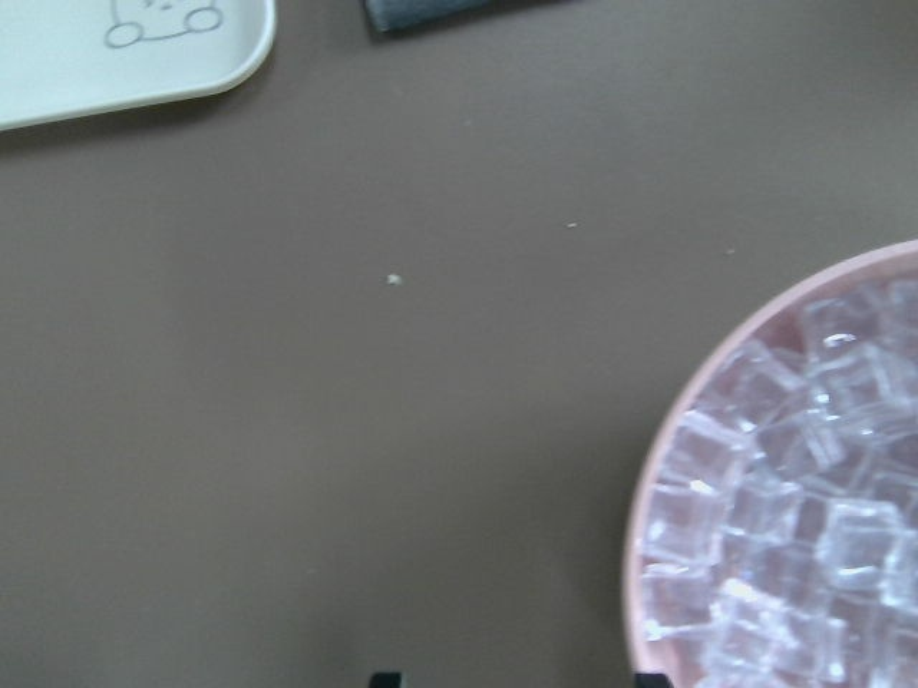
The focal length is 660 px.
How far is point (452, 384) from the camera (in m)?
0.301
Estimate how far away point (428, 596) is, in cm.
29.6
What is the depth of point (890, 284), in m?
0.216
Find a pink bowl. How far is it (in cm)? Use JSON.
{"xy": [862, 271], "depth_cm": 19.9}
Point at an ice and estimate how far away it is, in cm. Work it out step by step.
Pixel: (855, 543)
Edges: (843, 589), (869, 500)
Size in the image = √((869 - 843)² + (589 - 500)²) = 93 px
Actual size ≈ 3.2 cm
Depth = focal length × actual size / size in the image = 660 × 3.2 / 93 = 22.7 cm
